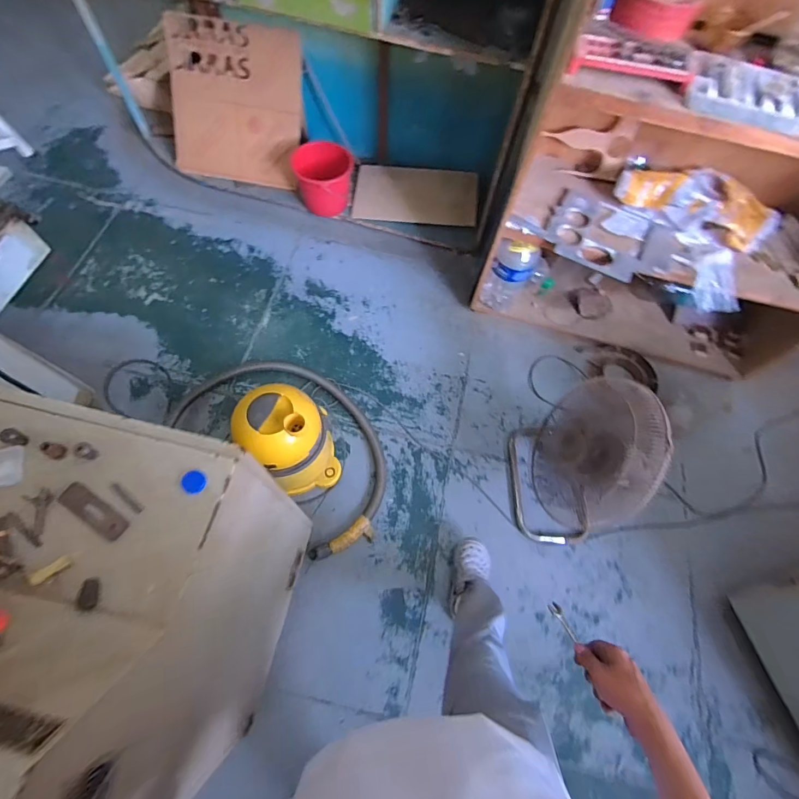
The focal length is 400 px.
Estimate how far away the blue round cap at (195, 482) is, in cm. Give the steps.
Endpoints: (179, 482), (207, 482)
Real size ≈ 3.7 cm
Apparent size = 207 - 179 = 28 px
Depth = focal length × real size / apparent size = 400 × 3.7 / 28 = 52.9 cm
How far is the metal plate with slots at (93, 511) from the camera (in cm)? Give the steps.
Endpoints: (65, 488), (122, 534)
Real size ≈ 9.5 cm
Apparent size = √((122 - 65)² + (534 - 488)²) = 73 px
Depth = focal length × real size / apparent size = 400 × 9.5 / 73 = 52.1 cm
